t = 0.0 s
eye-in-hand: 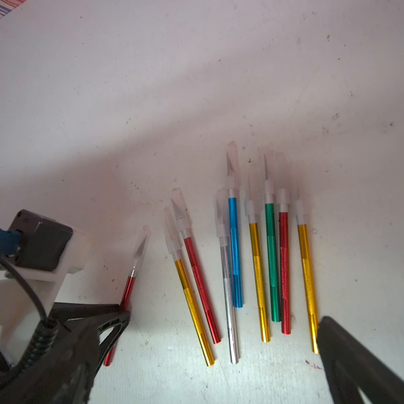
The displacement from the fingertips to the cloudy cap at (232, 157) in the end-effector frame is 2.1 cm right, 2.2 cm up and 16.5 cm forward.
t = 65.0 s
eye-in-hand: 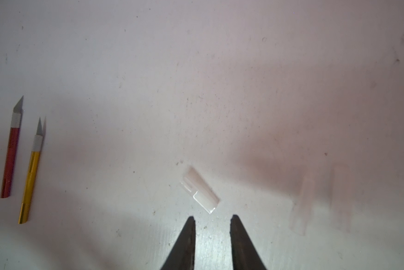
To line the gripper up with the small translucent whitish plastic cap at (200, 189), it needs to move 1.5 cm left.
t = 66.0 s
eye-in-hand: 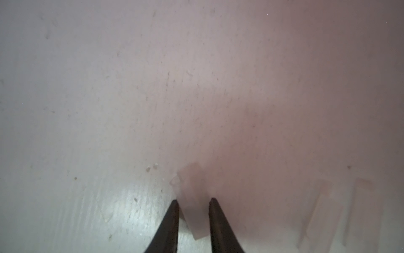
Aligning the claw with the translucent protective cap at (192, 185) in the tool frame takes 0.2 cm left and 0.9 cm up.
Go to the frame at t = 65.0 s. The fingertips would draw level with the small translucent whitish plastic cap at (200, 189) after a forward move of 5.3 cm.
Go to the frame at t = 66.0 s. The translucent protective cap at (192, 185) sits 9.9 cm from the camera.
